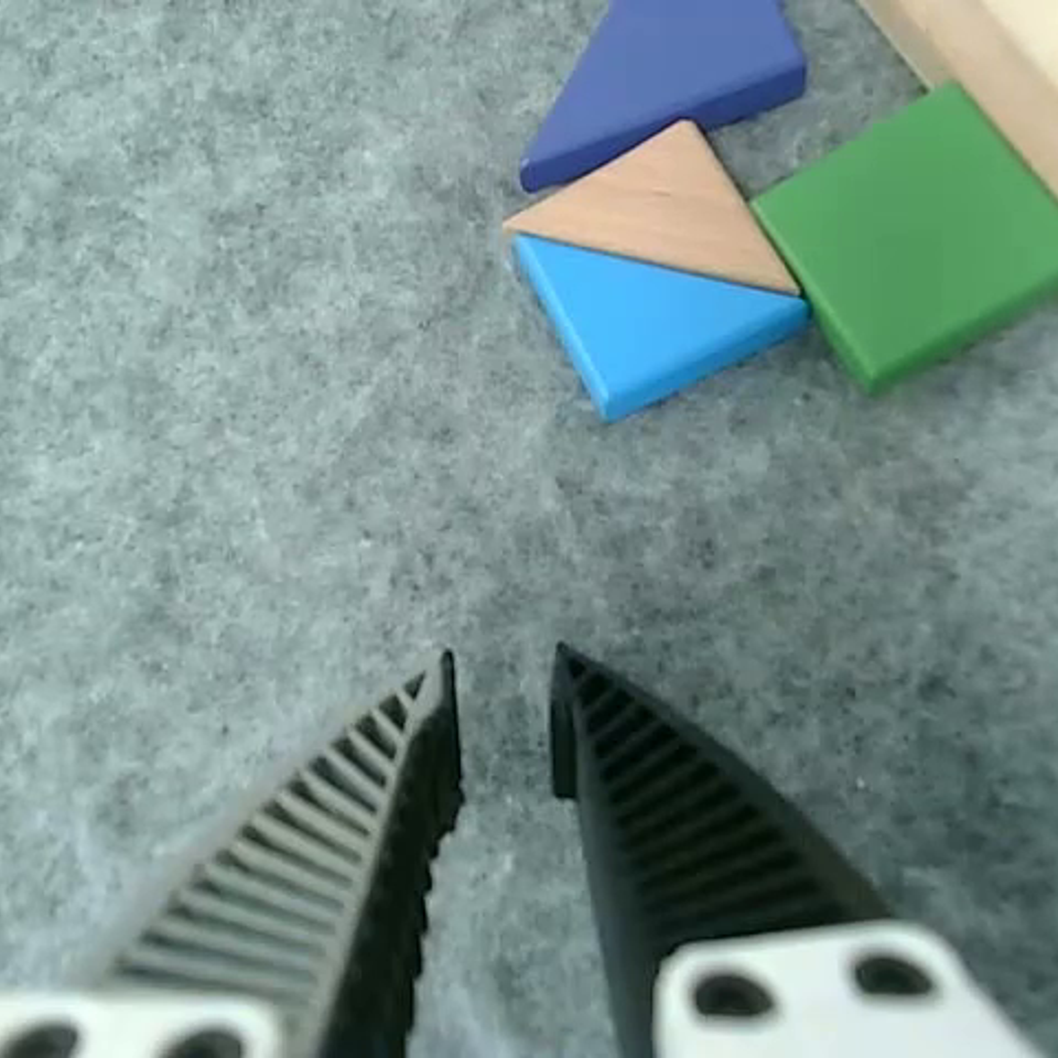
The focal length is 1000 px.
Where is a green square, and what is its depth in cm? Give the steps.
Location: (924, 232)
Endpoints: (810, 301), (1030, 172)
Span in the image = sqrt((1030 - 810)^2 + (301 - 172)^2) = 255 px
True span: about 3.7 cm
Depth = focal length * true span / span in the image = 1000 * 3.7 / 255 = 14.5 cm
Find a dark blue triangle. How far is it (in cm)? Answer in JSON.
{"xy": [671, 67], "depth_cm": 16.1}
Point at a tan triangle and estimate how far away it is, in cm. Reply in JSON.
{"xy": [660, 203], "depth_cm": 15.4}
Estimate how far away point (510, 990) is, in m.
0.134
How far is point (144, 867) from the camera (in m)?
0.152
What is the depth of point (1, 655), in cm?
16.5
